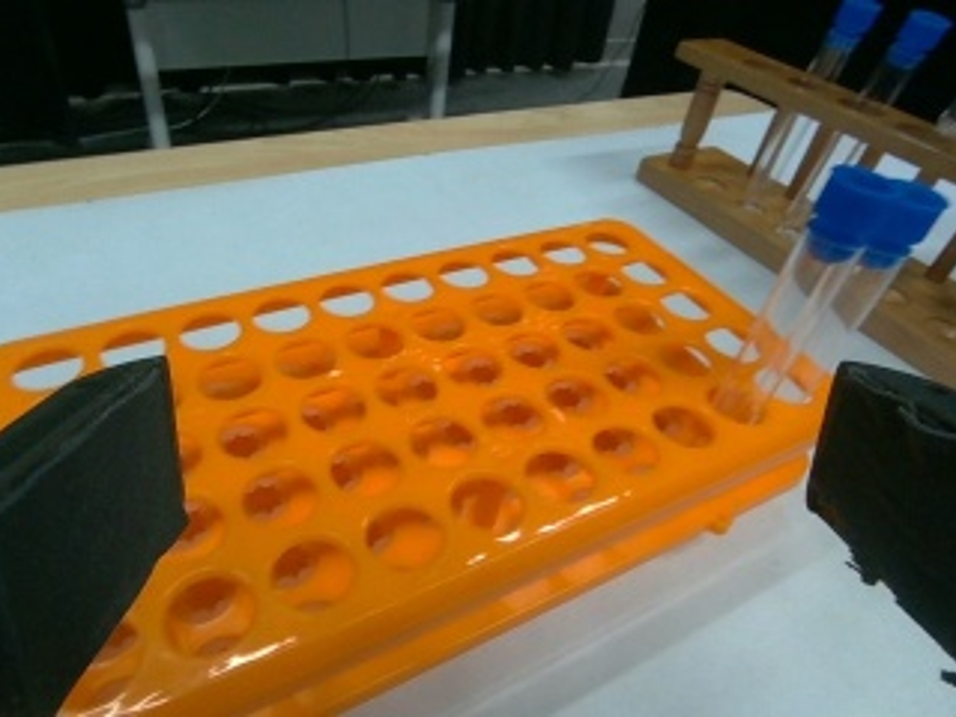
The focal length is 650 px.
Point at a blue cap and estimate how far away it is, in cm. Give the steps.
Location: (909, 216)
Edge pixels: (893, 263), (919, 187)
Apparent span = √((919 - 893)² + (263 - 187)²) = 80 px
Real span ≈ 1.9 cm
Distance = focal length × real span / apparent span = 650 × 1.9 / 80 = 15.4 cm
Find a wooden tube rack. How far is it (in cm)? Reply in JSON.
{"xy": [948, 330], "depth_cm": 30.2}
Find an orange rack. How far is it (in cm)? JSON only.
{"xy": [458, 443], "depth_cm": 17.8}
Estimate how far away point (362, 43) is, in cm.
170.6
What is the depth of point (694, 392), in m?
0.198
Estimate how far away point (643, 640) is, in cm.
18.9
